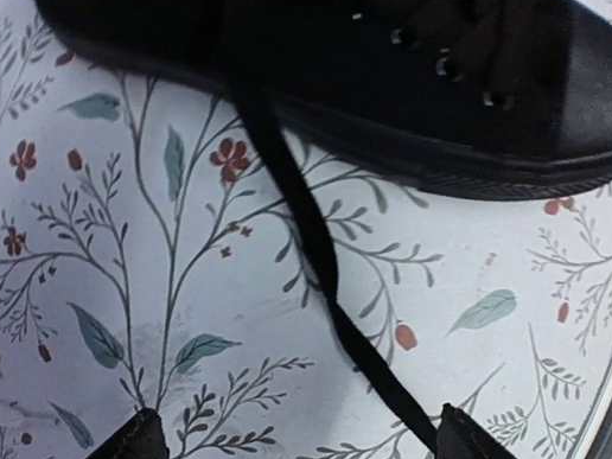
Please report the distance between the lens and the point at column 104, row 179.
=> about 145 millimetres
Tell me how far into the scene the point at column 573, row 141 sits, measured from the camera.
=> about 104 millimetres
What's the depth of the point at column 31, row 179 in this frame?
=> about 145 millimetres
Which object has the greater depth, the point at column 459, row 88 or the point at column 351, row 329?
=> the point at column 351, row 329
